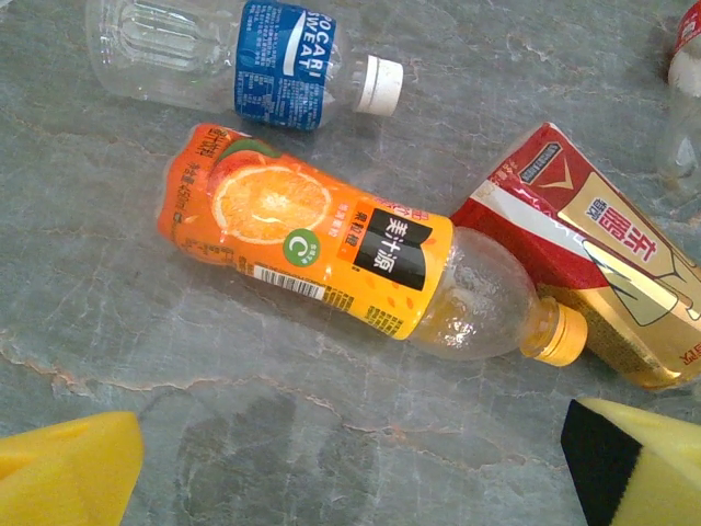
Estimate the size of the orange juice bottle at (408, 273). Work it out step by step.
Physical size ≈ 20.2 cm
Opposite edges: (166, 174), (583, 345)
Apparent size = √((583 - 166)² + (345 - 174)²) = 451 px
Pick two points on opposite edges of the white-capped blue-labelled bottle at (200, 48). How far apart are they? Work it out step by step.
Physical size ≈ 15.9 cm
Opposite edges: (86, 27), (400, 87)
Apparent size = √((400 - 86)² + (87 - 27)²) = 320 px
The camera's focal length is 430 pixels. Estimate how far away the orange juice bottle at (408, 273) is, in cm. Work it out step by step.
Distance from the camera = focal length × physical size / apparent size = 430 × 20.2 / 451 = 19.3 cm
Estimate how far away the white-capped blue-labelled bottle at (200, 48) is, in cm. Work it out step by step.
Distance from the camera = focal length × physical size / apparent size = 430 × 15.9 / 320 = 21.4 cm
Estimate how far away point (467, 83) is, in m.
0.307
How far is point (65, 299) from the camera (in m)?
0.210
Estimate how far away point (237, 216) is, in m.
0.180
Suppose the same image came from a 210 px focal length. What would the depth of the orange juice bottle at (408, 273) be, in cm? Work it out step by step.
Distance from the camera = focal length × physical size / apparent size = 210 × 20.2 / 451 = 9.4 cm
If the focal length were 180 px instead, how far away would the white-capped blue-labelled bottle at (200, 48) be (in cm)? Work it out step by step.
Distance from the camera = focal length × physical size / apparent size = 180 × 15.9 / 320 = 8.9 cm
